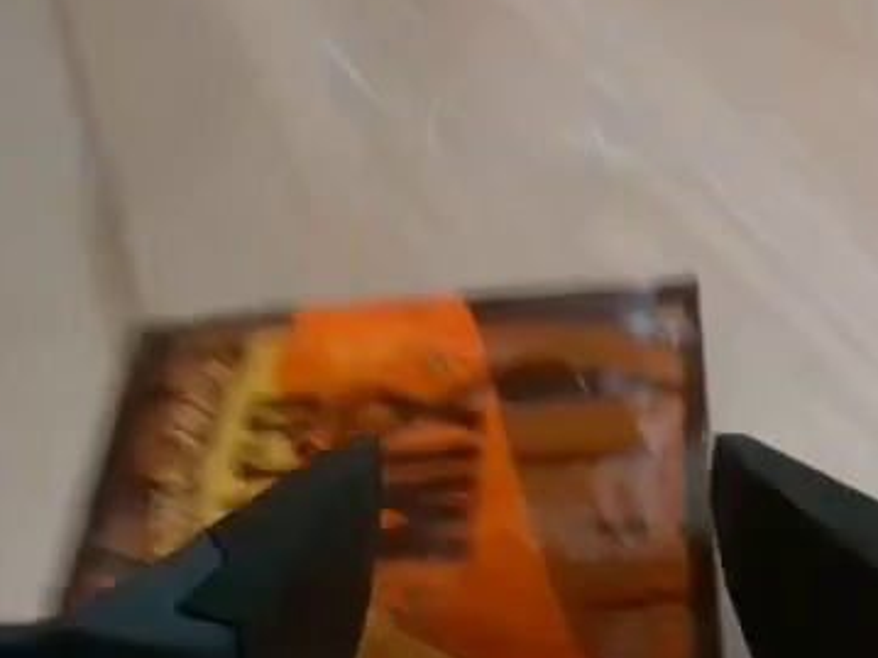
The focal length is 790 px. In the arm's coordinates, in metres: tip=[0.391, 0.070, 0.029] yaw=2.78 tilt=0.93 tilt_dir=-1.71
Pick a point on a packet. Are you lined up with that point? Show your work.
Packet: at (416, 492)
Spot straight below the gripper: (569, 493)
Offset right in the image ≈ -0.026 m
Offset up in the image ≈ 0.003 m
Image right, in the arm's axes = (cos(yaw), sin(yaw)) = (cos(2.78), sin(2.78)) = (-0.935, 0.354)
Image up, in the arm's axes = (-sin(yaw), cos(yaw)) = (-0.354, -0.935)
Move = offset right · image right + offset up · image up = -0.026 · (-0.935, 0.354) + 0.003 · (-0.354, -0.935) = (0.023, -0.012) m
New position = tip + move = (0.391, 0.070) + (0.023, -0.012) = (0.414, 0.058) m
Length of the move = √(0.023² + (-0.012)²) = 0.026 m
Lined up (within 0.02 m)? 0.026 ≥ 0.02, so no
